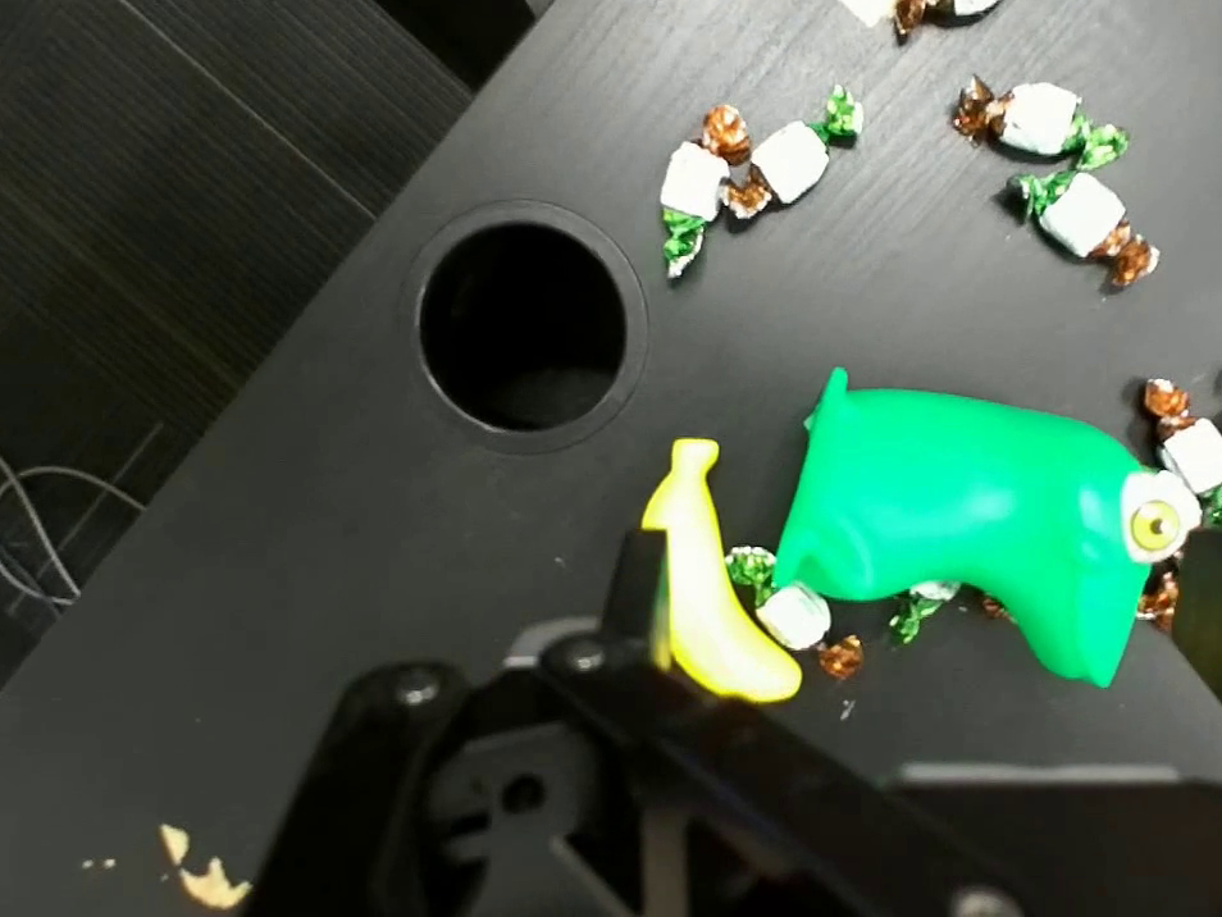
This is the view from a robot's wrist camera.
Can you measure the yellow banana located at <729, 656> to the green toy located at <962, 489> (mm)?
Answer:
102 mm
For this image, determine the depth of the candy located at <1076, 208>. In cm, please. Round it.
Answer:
32 cm
